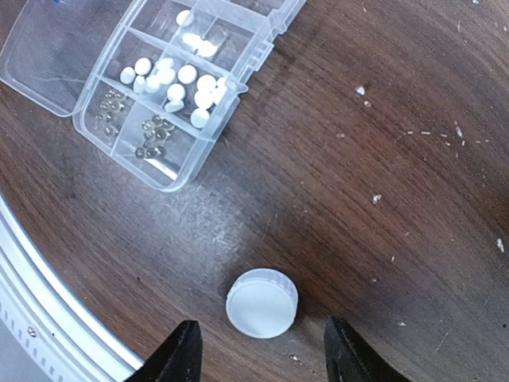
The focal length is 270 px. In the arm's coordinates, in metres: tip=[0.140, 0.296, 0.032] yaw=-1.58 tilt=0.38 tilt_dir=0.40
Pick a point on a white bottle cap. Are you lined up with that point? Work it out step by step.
White bottle cap: pixel (262, 300)
Where the gripper would land: (266, 319)
Error right in the picture ≈ -0.001 m
Error up in the picture ≈ 0.009 m
Picture right, in the arm's axes = (cos(yaw), sin(yaw)) = (cos(-1.58), sin(-1.58)) = (-0.009, -1.000)
Picture up, in the arm's axes = (-sin(yaw), cos(yaw)) = (1.000, -0.009)
Move = error right * picture right + error up * picture up = -0.001 * (-0.009, -1.000) + 0.009 * (1.000, -0.009) = (0.009, 0.001) m
Goal = tip + move = (0.140, 0.296) + (0.009, 0.001) = (0.149, 0.297) m
Length of the move = sqrt(0.009^2 + 0.001^2) = 0.009 m
Lined up (within 0.02 m)? 0.009 < 0.02, so yes
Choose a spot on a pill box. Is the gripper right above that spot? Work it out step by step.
Pill box: pixel (67, 49)
Where the gripper would land: (266, 319)
Error right in the picture ≈ -0.117 m
Error up in the picture ≈ 0.138 m
Picture right, in the arm's axes = (cos(yaw), sin(yaw)) = (cos(-1.58), sin(-1.58)) = (-0.009, -1.000)
Picture up, in the arm's axes = (-sin(yaw), cos(yaw)) = (1.000, -0.009)
Move = error right * picture right + error up * picture up = -0.117 * (-0.009, -1.000) + 0.138 * (1.000, -0.009) = (0.139, 0.116) m
Goal = tip + move = (0.140, 0.296) + (0.139, 0.116) = (0.279, 0.412) m
Length of the move = sqrt(0.139^2 + 0.116^2) = 0.181 m
Lined up (within 0.02 m)? 0.181 >= 0.02, so no
